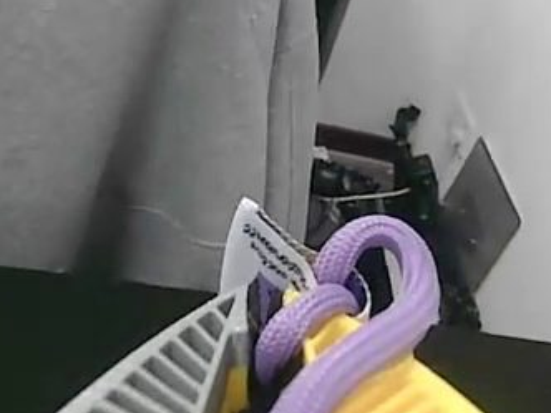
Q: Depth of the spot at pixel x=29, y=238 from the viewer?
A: approx. 26.4 inches
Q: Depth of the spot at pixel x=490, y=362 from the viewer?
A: approx. 22.8 inches
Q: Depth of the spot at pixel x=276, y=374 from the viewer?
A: approx. 4.7 inches
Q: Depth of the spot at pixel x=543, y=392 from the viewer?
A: approx. 22.5 inches
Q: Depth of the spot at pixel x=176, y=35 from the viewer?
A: approx. 23.2 inches
